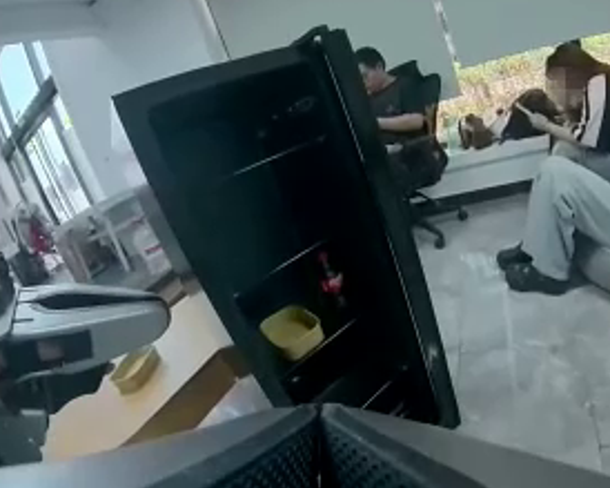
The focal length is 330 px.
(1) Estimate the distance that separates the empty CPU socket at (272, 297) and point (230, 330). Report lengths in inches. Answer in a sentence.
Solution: The camera can't see the empty CPU socket from here.
(2) Locate a red bottle and estimate the distance from the camera (inches).
Solution: (328, 281), 30.7 inches
(3) For this photo, is point (593, 16) or point (103, 342) closer to the camera? Answer in a sentence.
Solution: Of point (593, 16) and point (103, 342), the lower depth value goes to point (103, 342).
(4) hey which is further back, point (128, 217) or point (566, 157)
Answer in a sentence.
Solution: For point (128, 217) versus point (566, 157), the deeper object is point (128, 217).
